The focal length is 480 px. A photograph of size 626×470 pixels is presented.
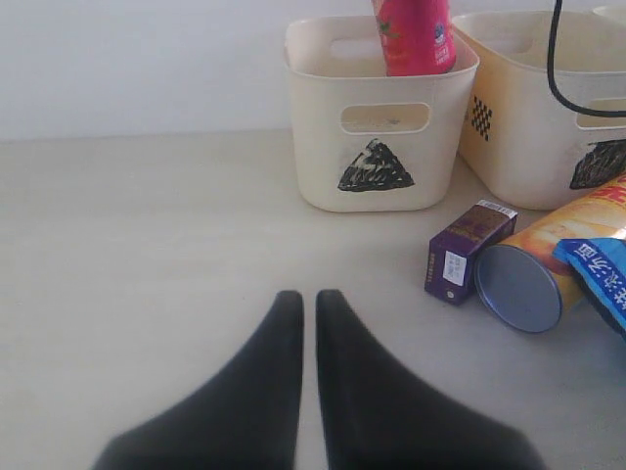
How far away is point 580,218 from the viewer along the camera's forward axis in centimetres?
36.3

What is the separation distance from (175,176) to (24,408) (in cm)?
30.9

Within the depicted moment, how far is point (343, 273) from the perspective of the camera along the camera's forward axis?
16.42 inches

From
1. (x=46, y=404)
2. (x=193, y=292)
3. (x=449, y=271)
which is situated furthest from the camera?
(x=193, y=292)

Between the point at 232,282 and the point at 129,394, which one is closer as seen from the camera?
the point at 129,394

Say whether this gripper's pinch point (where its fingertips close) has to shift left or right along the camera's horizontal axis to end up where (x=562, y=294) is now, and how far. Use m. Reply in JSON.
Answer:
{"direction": "right", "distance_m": 0.161}

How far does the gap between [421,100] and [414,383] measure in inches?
14.58

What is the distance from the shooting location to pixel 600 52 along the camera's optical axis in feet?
1.83

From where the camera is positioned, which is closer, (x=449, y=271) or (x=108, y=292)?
(x=449, y=271)

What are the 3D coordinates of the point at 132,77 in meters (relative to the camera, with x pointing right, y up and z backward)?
(-0.232, 0.176, -0.629)

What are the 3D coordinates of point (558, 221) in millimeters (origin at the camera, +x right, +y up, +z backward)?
(181, -6, -357)

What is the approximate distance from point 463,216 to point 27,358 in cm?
34.5

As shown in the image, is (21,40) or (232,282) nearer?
(232,282)

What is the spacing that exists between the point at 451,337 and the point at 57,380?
0.28 meters

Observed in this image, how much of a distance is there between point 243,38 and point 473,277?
0.42 m

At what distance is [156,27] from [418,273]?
0.44 metres

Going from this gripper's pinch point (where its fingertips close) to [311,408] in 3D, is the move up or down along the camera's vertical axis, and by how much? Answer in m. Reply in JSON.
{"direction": "down", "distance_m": 0.093}

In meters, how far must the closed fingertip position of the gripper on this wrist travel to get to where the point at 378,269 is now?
0.31

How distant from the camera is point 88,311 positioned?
0.39 metres

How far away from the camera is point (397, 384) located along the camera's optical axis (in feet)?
0.23

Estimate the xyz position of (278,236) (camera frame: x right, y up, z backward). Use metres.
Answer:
(-0.032, -0.022, -0.466)

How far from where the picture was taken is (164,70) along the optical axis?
0.63 m

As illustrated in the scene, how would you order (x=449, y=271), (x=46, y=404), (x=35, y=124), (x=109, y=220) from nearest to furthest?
1. (x=46, y=404)
2. (x=449, y=271)
3. (x=109, y=220)
4. (x=35, y=124)

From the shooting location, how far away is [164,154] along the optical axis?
62.3 centimetres

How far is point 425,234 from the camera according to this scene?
1.515 ft

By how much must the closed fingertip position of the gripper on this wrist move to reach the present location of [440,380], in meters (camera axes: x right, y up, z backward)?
(0.085, -0.080, -0.205)

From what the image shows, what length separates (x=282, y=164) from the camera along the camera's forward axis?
0.59 meters
